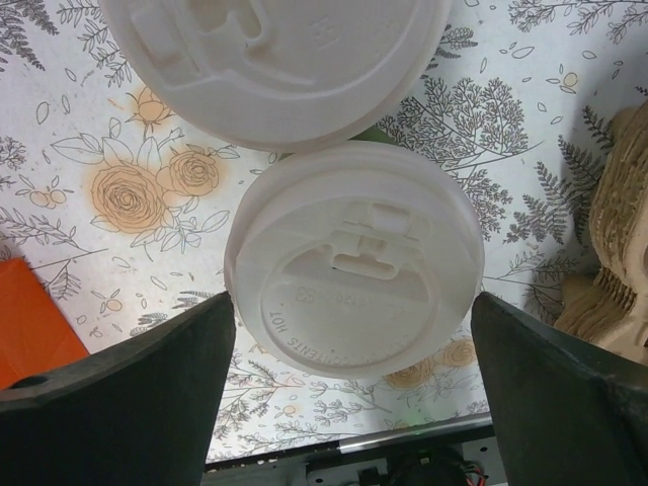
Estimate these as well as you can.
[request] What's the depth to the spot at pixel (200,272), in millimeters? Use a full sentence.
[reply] The z-distance from the camera to the spot at pixel (200,272) is 279 mm.
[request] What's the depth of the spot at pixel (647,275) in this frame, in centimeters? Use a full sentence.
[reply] The distance between the lens and the spot at pixel (647,275) is 20.4 cm.
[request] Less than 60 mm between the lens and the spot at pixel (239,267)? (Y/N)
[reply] N
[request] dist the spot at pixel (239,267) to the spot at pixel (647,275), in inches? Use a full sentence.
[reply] The 3D distance between the spot at pixel (239,267) and the spot at pixel (647,275) comes to 7.7 in.
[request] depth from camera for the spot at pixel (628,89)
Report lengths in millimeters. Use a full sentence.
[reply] In this image, the depth of the spot at pixel (628,89) is roughly 228 mm.
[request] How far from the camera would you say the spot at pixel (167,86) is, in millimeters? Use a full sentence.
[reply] The depth of the spot at pixel (167,86) is 118 mm.
